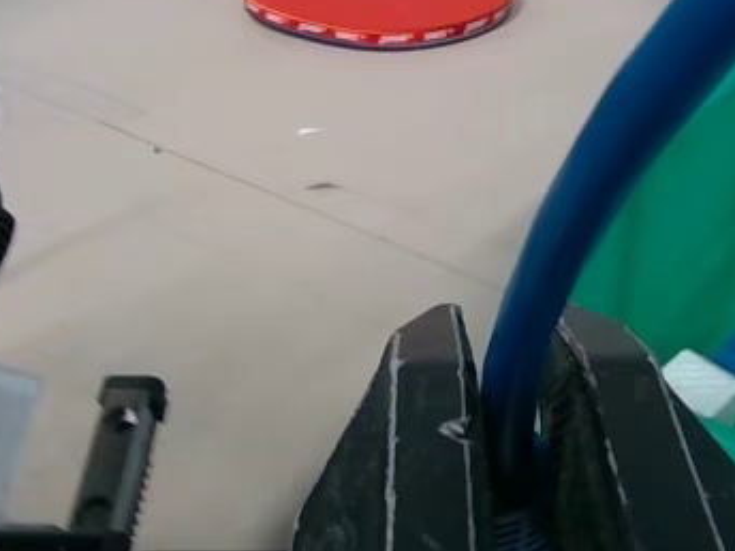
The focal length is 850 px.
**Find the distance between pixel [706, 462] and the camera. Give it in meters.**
0.07 m

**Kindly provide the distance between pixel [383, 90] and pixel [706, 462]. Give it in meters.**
0.37 m

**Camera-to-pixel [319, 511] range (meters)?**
0.07 m

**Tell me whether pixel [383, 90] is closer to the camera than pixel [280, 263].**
no

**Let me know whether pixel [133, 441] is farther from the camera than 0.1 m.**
yes

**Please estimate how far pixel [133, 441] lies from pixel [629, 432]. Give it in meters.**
0.12 m

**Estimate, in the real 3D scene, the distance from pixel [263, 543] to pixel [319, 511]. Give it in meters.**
0.15 m

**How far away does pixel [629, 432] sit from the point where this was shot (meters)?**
0.07 m

